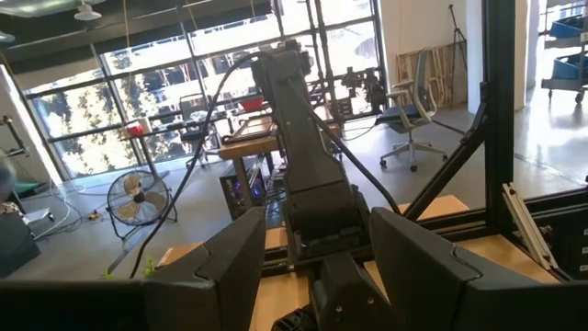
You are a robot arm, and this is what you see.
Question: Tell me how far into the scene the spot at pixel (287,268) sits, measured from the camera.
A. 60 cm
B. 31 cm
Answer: A.

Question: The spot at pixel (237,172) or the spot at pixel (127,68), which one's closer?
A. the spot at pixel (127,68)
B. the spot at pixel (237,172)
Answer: B.

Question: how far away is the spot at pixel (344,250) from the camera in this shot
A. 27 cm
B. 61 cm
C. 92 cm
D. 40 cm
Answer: A.

